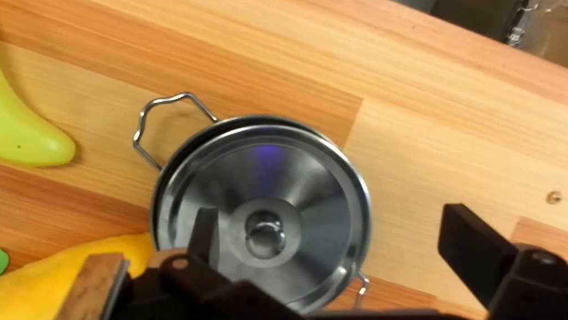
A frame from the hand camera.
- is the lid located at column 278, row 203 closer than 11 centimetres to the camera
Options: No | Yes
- No
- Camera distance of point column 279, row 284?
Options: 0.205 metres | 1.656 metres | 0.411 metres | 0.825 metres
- 0.205 metres
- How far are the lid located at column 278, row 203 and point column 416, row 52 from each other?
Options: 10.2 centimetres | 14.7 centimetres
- 10.2 centimetres
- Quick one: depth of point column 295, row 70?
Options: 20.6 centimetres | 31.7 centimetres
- 20.6 centimetres
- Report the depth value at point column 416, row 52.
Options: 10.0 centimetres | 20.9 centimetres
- 20.9 centimetres
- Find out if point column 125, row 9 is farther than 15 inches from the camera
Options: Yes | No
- No
